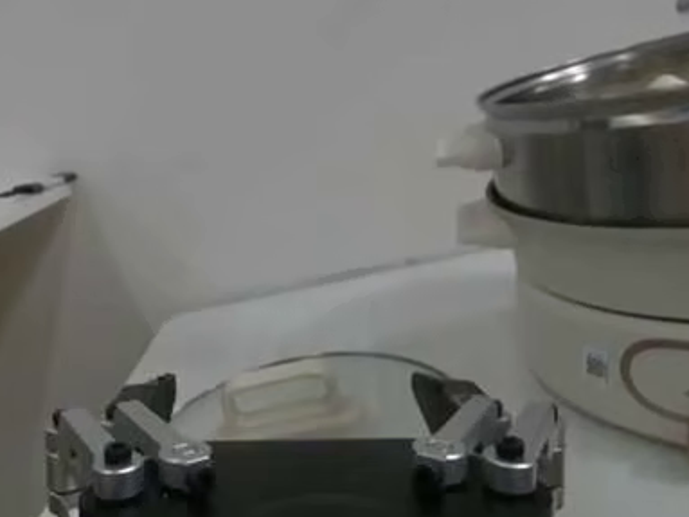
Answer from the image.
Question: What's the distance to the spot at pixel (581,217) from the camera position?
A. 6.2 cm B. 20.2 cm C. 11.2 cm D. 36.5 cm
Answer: D

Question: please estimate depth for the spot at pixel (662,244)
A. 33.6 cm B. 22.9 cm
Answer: A

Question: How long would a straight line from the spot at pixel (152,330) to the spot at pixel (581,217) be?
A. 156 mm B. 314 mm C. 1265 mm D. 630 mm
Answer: D

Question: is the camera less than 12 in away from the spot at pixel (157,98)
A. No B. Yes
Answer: A

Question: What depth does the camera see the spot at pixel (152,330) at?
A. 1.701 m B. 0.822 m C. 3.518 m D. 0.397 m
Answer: B

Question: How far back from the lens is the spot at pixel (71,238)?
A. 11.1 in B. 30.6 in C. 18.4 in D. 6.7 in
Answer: B

